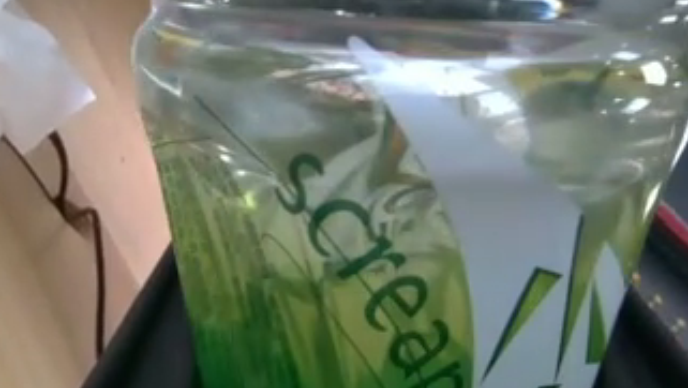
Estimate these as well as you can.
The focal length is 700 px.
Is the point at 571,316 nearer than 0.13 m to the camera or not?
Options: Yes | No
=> Yes
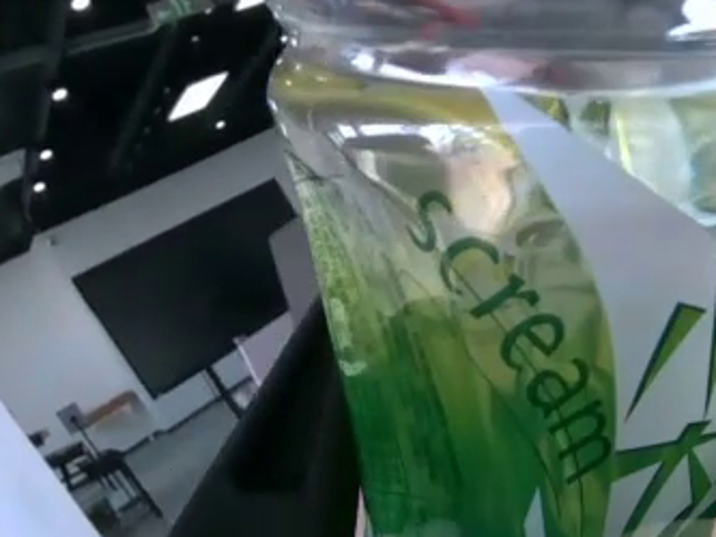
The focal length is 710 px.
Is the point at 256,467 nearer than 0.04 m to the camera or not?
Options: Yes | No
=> No
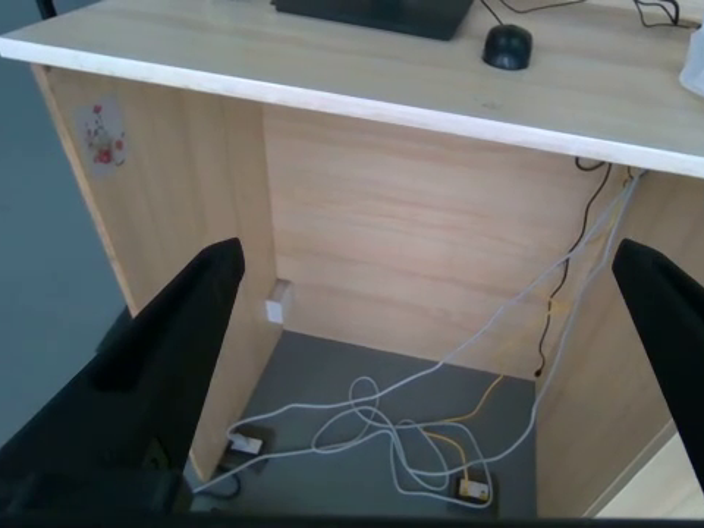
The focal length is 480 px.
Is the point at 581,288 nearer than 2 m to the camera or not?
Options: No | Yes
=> Yes
